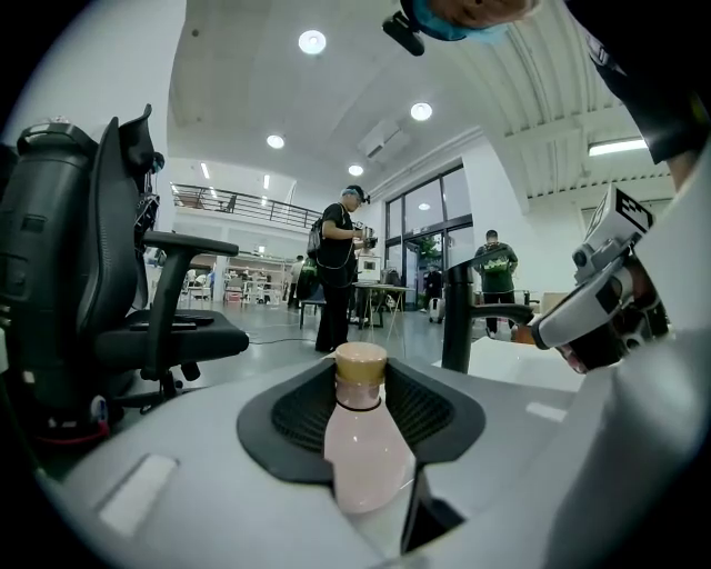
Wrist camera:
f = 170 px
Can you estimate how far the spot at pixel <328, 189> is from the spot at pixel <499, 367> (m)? Roughly 6.783 meters.
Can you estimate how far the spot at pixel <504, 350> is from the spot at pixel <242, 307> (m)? Roughly 4.462 meters.
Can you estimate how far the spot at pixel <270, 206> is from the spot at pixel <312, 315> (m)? Roughly 3.848 meters.
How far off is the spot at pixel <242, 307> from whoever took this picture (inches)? Roughly 137.8 inches.
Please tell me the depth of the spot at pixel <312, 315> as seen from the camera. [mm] Roughly 3296 millimeters.
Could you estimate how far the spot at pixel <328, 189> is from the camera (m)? Roughly 5.813 meters.
